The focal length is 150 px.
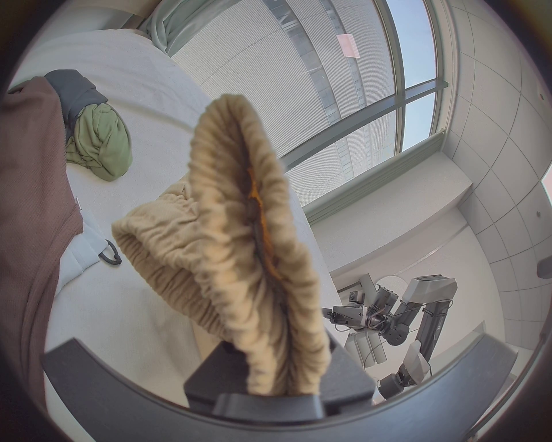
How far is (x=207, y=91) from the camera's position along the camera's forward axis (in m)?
0.780

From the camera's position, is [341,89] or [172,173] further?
[341,89]

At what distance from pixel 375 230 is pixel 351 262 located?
1.800 ft

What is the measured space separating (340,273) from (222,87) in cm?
275.2

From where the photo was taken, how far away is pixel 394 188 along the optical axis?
1811 millimetres

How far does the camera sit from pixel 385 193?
1.871m

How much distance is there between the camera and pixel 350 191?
1.846 meters

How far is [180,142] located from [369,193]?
2.366 metres

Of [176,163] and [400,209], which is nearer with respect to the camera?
[176,163]

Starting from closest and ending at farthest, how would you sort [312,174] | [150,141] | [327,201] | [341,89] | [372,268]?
[150,141] < [341,89] < [312,174] < [327,201] < [372,268]

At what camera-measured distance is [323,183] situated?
5.984ft

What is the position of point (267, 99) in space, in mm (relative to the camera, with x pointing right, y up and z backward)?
(-61, 959, -972)

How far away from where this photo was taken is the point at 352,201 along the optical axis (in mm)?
2035

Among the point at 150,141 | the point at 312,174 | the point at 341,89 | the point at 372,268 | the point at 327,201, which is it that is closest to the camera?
the point at 150,141

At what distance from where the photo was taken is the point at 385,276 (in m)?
2.073

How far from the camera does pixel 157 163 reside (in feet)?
0.740

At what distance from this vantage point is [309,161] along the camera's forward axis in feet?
4.898

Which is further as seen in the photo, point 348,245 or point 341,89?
point 348,245

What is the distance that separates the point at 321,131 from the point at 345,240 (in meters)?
1.446

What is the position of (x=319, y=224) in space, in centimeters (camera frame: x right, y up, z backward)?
(68.9, -4.4, -224.8)

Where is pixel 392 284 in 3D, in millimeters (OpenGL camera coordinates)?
(1942, -1051, -1957)

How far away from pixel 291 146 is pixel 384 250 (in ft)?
6.619

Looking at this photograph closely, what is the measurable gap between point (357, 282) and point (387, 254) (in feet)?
2.362
